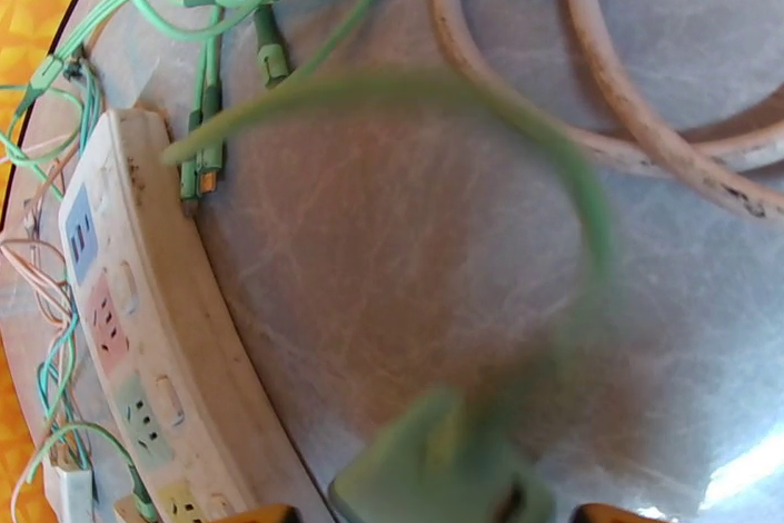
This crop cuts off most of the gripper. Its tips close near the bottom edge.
Operator: How far should the hand move laterally to line up with the long white power strip @ [126, 344]? Answer in cm. Format: JSON Count right as positive.
Robot: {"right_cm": -11.3}
Operator: Along the gripper's pointing direction, how far is the fingertip plane from the long white power strip @ [126, 344]? Answer in cm. Format: JSON
Robot: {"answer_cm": 6.1}
Operator: How far is the green plug @ [442, 489] beyond where the jaws currently end, along the gripper axis? Answer in cm. Format: JSON
Robot: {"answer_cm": 1.0}
Operator: what sideways move puts the gripper in line with the green plug @ [442, 489]? Answer in cm. Format: JSON Positive means right.
Robot: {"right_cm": 0.1}
